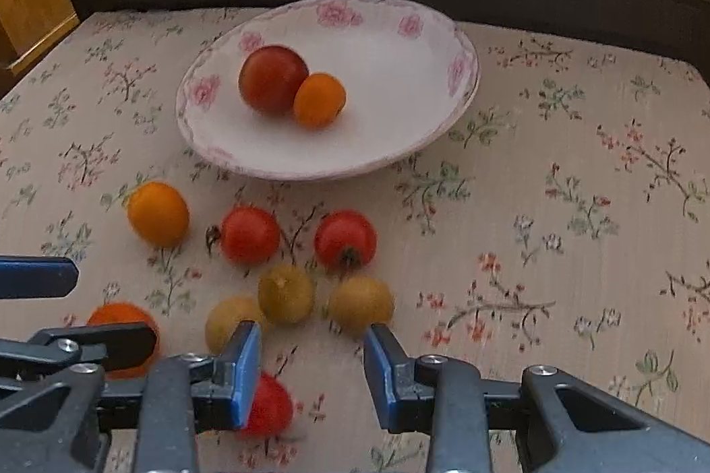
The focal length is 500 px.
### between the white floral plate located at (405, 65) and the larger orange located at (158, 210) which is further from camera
the white floral plate

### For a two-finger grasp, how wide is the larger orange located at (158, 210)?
approximately 3.6 centimetres

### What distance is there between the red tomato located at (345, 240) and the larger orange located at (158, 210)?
approximately 9.7 centimetres

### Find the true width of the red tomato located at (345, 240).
approximately 2.8 centimetres

